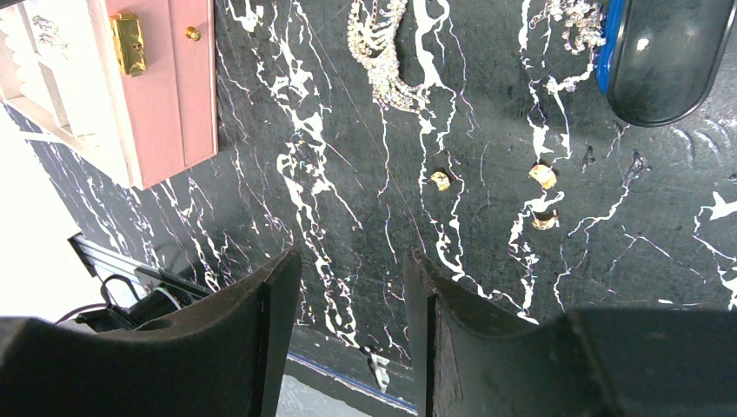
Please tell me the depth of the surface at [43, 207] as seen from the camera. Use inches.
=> Roughly 26.9 inches.
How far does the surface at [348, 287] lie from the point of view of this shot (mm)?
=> Roughly 353 millimetres.
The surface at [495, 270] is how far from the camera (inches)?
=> Roughly 10.1 inches.
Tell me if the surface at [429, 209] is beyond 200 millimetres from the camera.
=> Yes.
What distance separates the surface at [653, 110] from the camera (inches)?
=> Roughly 4.7 inches.
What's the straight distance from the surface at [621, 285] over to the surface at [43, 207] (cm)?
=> Roughly 88.1 centimetres.
